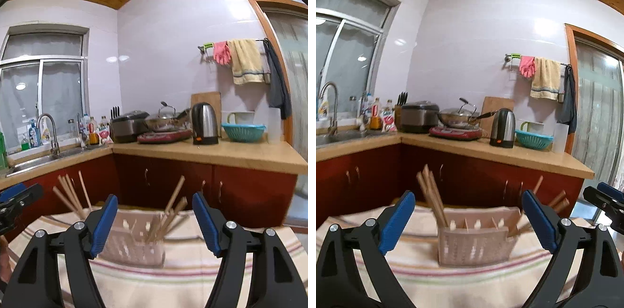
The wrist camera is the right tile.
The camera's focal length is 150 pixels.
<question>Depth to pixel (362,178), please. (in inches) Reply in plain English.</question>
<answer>From where the picture was taken, pixel (362,178) is about 24 in away.</answer>
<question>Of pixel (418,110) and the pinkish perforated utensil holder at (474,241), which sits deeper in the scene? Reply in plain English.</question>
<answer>When pixel (418,110) and the pinkish perforated utensil holder at (474,241) are compared by camera distance, the farther is pixel (418,110).</answer>
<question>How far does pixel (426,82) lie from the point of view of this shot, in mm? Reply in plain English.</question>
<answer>The distance from the camera to pixel (426,82) is 1363 mm.</answer>
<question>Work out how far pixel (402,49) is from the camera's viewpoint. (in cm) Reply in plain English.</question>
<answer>From the lens, pixel (402,49) is about 121 cm away.</answer>
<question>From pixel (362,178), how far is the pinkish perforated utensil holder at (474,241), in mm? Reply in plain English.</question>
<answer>The distance separating pixel (362,178) and the pinkish perforated utensil holder at (474,241) is roughly 674 mm.</answer>
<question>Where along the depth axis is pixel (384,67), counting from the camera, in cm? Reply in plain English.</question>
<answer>Pixel (384,67) has a depth from the camera of 109 cm.</answer>
